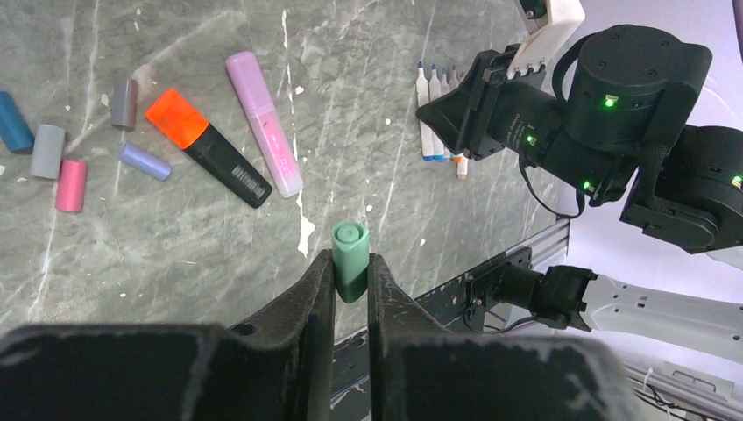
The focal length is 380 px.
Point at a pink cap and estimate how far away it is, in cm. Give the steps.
Position in the image: (70, 189)
Opposite edges: (68, 211), (74, 161)
Size in the image = sqrt((74 - 68)^2 + (211 - 161)^2) = 50 px
Actual size: about 3.1 cm
Depth = focal length * actual size / size in the image = 380 * 3.1 / 50 = 23.6 cm
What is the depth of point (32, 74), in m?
0.21
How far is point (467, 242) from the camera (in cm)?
55.4
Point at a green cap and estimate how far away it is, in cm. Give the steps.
Position in the image: (349, 232)
Opposite edges: (334, 263), (368, 261)
Size in the image = sqrt((368 - 334)^2 + (263 - 261)^2) = 34 px
Actual size: about 1.1 cm
Depth = focal length * actual size / size in the image = 380 * 1.1 / 34 = 12.3 cm
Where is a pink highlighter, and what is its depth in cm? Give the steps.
Position in the image: (244, 69)
Opposite edges: (237, 54), (293, 195)
Size in the image = sqrt((293 - 237)^2 + (195 - 54)^2) = 152 px
Actual size: about 11.6 cm
Depth = focal length * actual size / size in the image = 380 * 11.6 / 152 = 29.0 cm
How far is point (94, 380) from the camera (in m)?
0.03
